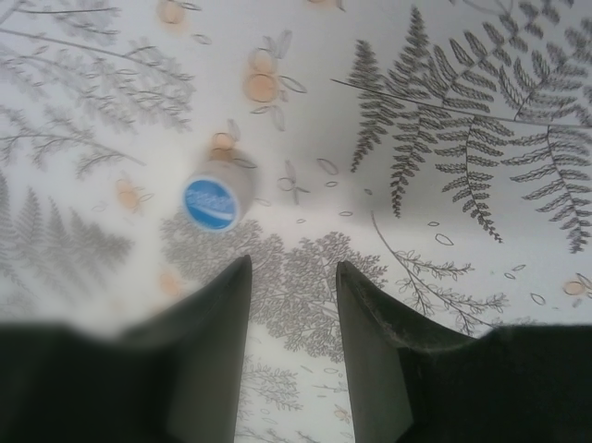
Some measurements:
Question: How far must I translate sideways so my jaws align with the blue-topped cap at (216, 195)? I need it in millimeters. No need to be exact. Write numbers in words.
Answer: Left by thirty-three millimetres.

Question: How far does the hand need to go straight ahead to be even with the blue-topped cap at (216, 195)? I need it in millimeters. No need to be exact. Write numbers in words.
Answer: Twenty-six millimetres.

